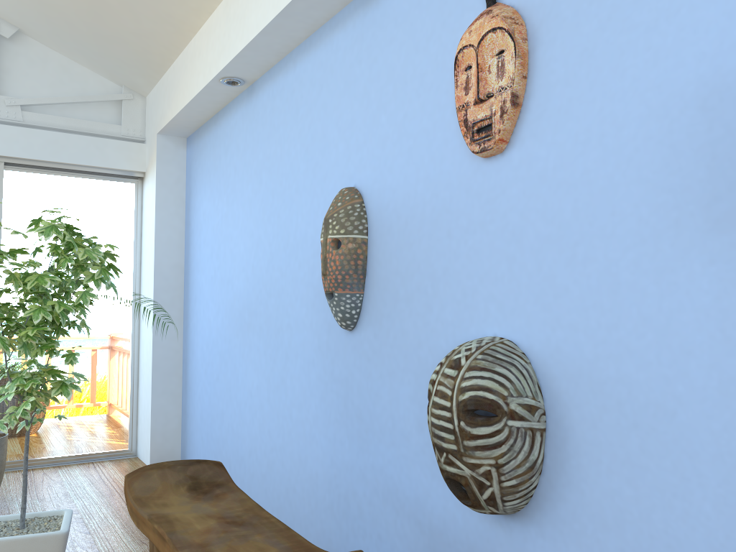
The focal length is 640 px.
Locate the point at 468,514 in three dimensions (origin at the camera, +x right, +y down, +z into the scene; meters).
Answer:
(0.28, 0.67, 1.78)

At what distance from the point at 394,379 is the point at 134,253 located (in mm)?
3042

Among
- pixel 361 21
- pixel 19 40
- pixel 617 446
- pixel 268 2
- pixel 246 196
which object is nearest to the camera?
pixel 617 446

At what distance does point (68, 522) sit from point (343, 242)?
1447 millimetres

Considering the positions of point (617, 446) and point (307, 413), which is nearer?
point (617, 446)

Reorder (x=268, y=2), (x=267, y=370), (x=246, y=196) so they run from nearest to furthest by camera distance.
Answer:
(x=268, y=2) < (x=267, y=370) < (x=246, y=196)

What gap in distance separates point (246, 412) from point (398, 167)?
5.59 ft

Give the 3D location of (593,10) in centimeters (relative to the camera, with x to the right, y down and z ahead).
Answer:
(52, -61, 147)

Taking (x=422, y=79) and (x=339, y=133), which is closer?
(x=422, y=79)

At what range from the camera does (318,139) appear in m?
2.66

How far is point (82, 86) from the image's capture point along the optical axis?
441 cm

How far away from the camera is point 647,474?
132cm

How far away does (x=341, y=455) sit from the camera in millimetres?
2405

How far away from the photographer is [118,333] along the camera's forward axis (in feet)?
14.7

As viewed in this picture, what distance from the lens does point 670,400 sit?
1.28 meters

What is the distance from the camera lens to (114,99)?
14.6 ft

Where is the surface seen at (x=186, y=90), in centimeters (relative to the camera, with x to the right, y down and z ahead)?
(-105, -107, 368)

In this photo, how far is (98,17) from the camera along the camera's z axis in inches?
146

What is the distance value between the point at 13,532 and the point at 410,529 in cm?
143

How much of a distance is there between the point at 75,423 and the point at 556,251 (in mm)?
3830

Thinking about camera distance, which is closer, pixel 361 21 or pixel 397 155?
pixel 397 155

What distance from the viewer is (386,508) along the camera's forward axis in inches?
84.1

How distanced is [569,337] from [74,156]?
3.81m
